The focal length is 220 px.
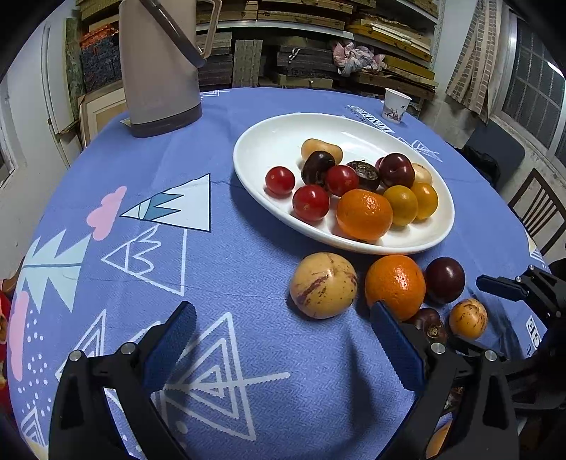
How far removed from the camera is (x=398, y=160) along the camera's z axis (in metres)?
0.188

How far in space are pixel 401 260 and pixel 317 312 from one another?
0.066 m

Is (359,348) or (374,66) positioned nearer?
(359,348)

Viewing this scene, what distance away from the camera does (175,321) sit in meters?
0.088

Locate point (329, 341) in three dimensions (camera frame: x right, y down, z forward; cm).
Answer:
(3.0, 6.7, 13.2)

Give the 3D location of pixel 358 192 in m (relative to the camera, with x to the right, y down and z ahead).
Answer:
(0.057, -0.037, 0.158)

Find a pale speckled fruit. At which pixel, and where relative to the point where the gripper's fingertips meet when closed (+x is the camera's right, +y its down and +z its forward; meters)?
[324, 285], offset (0.024, -0.009, -0.006)

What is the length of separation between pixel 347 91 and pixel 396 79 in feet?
1.214

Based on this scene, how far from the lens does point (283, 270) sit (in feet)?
0.541

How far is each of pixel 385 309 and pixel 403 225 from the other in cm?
11.6

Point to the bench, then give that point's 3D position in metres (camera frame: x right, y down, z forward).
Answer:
[230, 248], at (-0.044, 0.006, 0.174)

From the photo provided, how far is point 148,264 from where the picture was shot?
0.511 feet

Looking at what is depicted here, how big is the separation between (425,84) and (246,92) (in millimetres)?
1471

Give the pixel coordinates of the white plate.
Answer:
(354, 244)

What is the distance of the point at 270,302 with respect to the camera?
0.486 feet

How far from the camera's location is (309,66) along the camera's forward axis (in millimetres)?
1018

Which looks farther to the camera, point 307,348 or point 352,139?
point 352,139

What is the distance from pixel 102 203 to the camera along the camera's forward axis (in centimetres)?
19.5

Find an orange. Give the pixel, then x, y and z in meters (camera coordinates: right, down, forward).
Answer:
(395,287), at (0.069, 0.028, 0.120)

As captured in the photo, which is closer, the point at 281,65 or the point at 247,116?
the point at 247,116

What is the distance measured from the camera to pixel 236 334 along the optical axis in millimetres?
131
